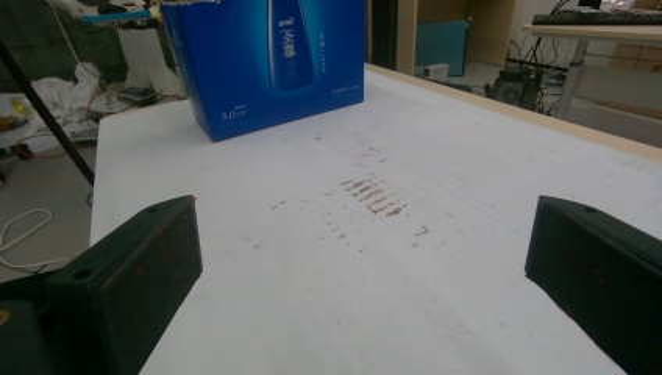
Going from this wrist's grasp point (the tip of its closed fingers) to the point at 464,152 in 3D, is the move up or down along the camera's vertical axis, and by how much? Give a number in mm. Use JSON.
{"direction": "up", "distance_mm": 53}

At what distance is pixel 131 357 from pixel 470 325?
0.722 feet

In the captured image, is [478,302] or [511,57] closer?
[478,302]

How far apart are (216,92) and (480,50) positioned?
3.206 metres

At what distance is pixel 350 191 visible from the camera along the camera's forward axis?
14.77 inches

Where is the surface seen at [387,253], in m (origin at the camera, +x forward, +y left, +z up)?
(0.292, -0.050, -0.056)

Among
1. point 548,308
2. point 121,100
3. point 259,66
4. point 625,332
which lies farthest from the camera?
point 121,100

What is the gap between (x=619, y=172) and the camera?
0.360 meters

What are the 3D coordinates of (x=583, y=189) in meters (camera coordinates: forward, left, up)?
(0.339, -0.255, -0.001)

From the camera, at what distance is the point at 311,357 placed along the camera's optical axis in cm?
22.1

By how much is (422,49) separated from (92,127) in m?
2.569

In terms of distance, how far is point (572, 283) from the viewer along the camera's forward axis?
8.1 centimetres

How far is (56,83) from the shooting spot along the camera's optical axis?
107.18 inches

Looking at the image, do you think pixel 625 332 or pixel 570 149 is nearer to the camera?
pixel 625 332

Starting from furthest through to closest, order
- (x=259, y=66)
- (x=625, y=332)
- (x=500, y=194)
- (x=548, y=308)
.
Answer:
(x=259, y=66)
(x=500, y=194)
(x=548, y=308)
(x=625, y=332)

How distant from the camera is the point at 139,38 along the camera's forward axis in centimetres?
231.8

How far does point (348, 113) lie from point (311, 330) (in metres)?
0.404

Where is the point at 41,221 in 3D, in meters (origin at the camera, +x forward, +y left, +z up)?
(1.701, 1.459, -0.165)

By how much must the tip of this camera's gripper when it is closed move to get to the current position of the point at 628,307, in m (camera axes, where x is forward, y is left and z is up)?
(-0.045, -0.051, -0.016)

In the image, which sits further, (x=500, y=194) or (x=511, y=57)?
(x=511, y=57)

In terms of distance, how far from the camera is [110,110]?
2508 mm

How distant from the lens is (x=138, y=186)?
1.410 ft

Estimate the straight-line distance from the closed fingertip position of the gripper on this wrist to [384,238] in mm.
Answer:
203

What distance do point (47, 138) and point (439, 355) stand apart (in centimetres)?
310.1

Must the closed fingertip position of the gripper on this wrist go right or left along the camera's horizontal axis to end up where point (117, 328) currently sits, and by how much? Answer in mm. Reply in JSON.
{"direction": "left", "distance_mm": 46}

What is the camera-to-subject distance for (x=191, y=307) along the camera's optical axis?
0.861 ft

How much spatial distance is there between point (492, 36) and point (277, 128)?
3.061 m
